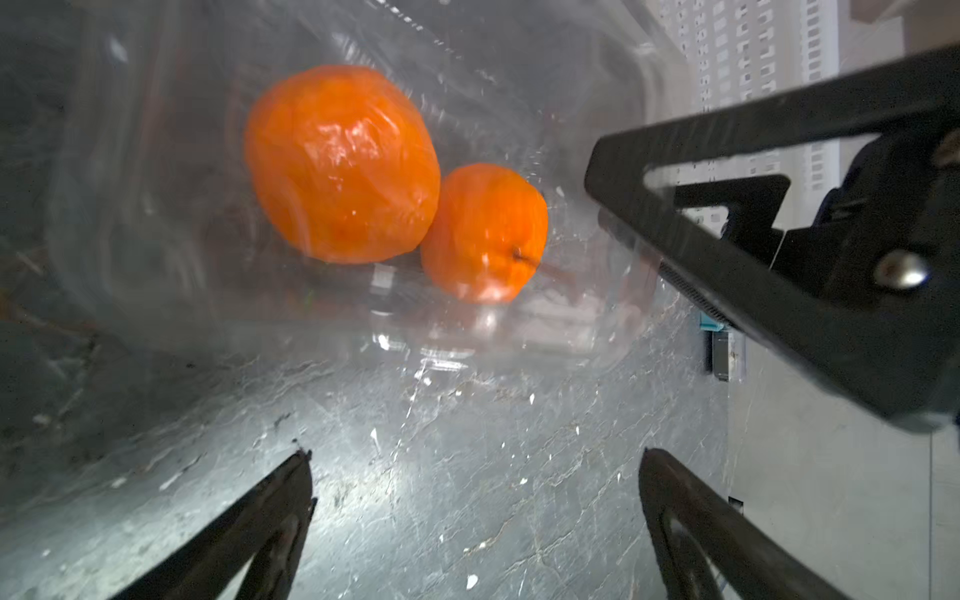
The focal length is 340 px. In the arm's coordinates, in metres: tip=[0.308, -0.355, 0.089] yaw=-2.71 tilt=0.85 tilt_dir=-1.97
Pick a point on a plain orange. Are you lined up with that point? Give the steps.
Plain orange: at (338, 146)
Where the gripper would land, going straight down: (374, 417)
Offset right in the image ≈ -0.035 m
Offset up in the image ≈ 0.086 m
Image right, in the arm's axes = (cos(yaw), sin(yaw)) = (cos(-2.71), sin(-2.71)) = (-0.908, -0.418)
Image up, in the arm's axes = (-sin(yaw), cos(yaw)) = (0.418, -0.908)
Move = offset right × image right + offset up × image up = -0.035 × (-0.908, -0.418) + 0.086 × (0.418, -0.908) = (0.068, -0.063) m
Goal = tip + move = (0.308, -0.355) + (0.068, -0.063) = (0.376, -0.418) m
Length of the move = √(0.068² + (-0.063)²) = 0.093 m
Lined up (within 0.02 m)? 0.093 ≥ 0.02, so no
